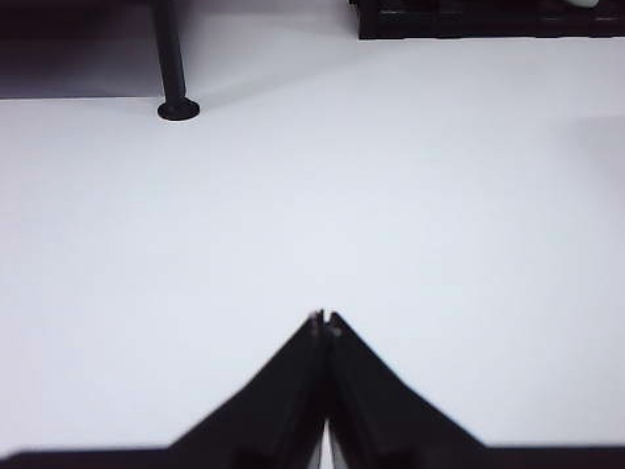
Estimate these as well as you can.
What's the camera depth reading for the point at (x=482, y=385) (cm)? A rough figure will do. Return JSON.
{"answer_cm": 24}
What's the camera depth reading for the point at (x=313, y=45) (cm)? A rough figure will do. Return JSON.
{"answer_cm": 52}
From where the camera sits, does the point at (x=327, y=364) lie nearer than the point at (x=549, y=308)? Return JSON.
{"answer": true}
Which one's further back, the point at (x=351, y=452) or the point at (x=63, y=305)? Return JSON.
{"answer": "point at (x=63, y=305)"}
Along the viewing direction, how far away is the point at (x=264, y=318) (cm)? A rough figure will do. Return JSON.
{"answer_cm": 27}
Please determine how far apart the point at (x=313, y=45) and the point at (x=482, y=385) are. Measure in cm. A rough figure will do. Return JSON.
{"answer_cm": 37}
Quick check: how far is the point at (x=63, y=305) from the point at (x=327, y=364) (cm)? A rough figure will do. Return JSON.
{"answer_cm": 21}
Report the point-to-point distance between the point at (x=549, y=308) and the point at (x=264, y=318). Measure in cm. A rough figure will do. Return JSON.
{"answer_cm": 13}
